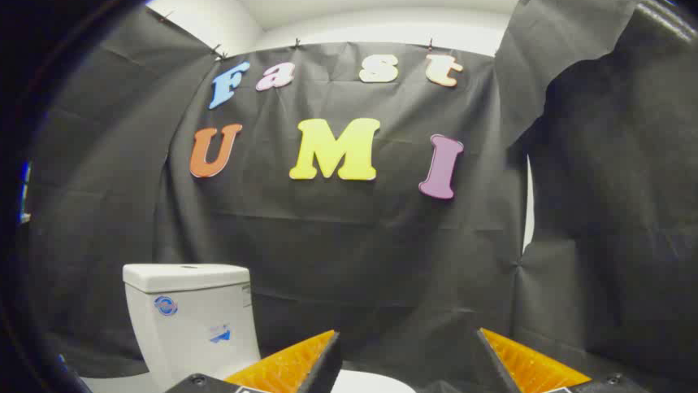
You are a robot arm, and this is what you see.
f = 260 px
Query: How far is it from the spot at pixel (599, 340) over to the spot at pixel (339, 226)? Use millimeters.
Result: Estimated: 1064 mm.
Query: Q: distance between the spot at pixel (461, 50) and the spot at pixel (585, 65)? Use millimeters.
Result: ~972 mm
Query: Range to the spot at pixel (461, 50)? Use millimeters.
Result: Close to 1155 mm.
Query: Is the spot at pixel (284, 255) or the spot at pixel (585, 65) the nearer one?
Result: The spot at pixel (585, 65), it seems.
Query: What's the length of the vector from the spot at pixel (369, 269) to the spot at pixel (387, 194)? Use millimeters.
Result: roughly 380 mm
